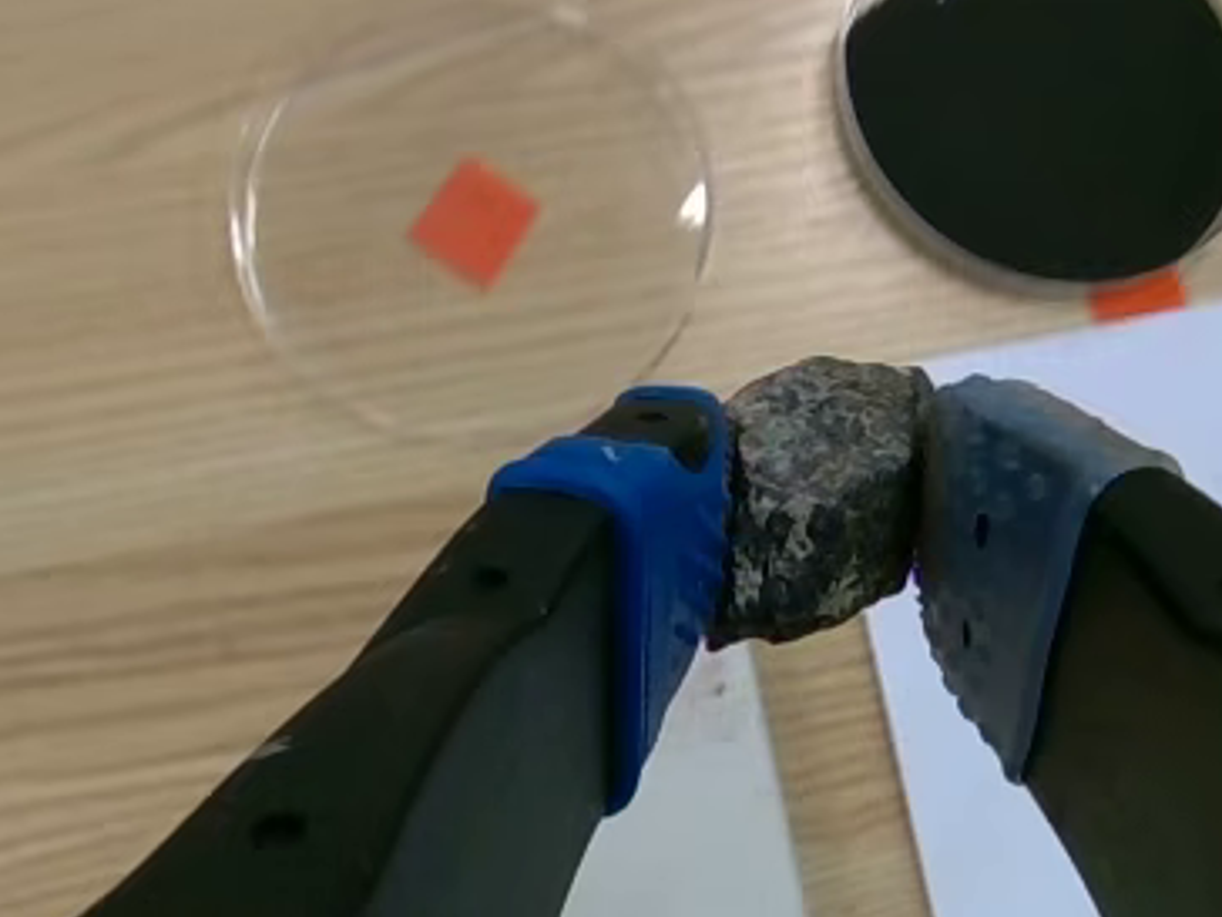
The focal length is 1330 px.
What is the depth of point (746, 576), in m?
0.139
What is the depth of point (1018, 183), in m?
0.256
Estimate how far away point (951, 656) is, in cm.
14.2
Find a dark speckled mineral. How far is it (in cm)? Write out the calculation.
Location: (827, 495)
Endpoints: (812, 633), (831, 358)
Size in pixels = √((831 - 812)² + (633 - 358)²) = 276 px
Physical size ≈ 3.0 cm
Depth = focal length · physical size / size in pixels = 1330 · 3.0 / 276 = 14.5 cm
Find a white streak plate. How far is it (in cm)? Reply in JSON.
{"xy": [706, 908], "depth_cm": 22.3}
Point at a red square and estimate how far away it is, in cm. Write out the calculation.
Location: (475, 216)
Endpoints: (444, 266), (508, 180)
Size in pixels = √((508 - 444)² + (266 - 180)²) = 107 px
Physical size ≈ 2.1 cm
Depth = focal length · physical size / size in pixels = 1330 · 2.1 / 107 = 26.1 cm
